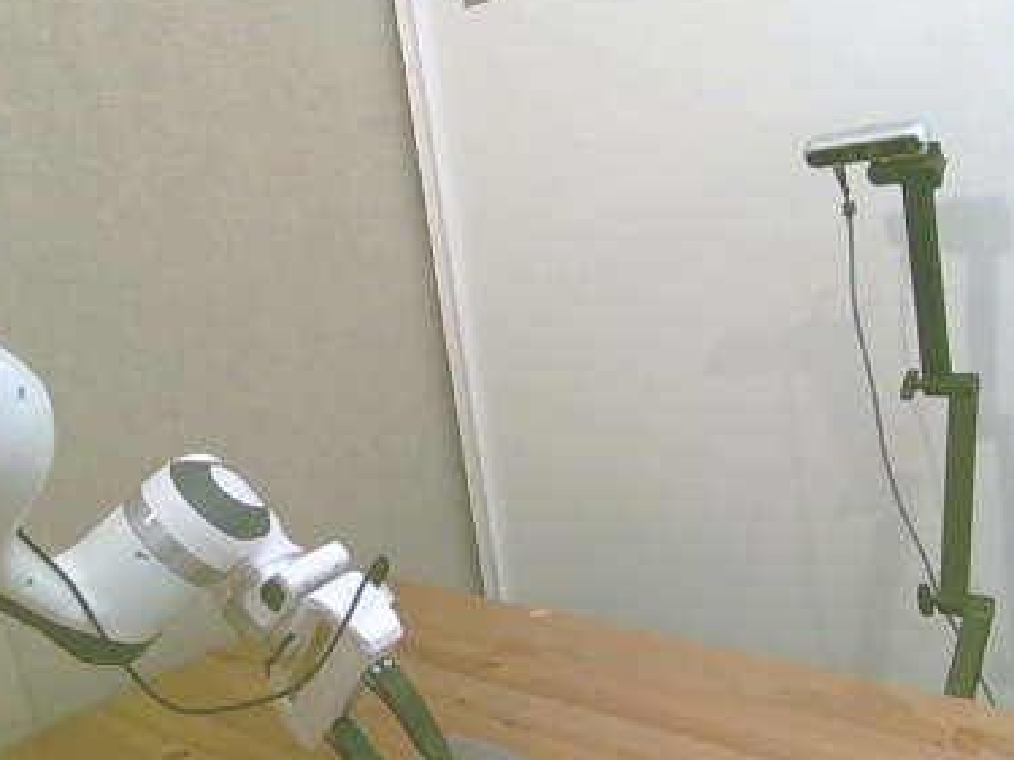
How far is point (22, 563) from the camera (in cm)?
74.2
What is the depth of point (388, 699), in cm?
84.1
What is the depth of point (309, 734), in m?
0.932
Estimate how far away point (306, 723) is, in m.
0.928
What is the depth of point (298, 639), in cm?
88.1
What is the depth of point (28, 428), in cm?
63.3
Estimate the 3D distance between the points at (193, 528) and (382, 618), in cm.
15.8
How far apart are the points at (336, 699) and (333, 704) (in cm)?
0.9
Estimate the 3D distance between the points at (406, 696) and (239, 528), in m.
0.186
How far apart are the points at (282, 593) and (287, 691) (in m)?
0.132
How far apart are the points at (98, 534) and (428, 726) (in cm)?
29.5
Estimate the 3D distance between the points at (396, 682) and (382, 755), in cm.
10.3
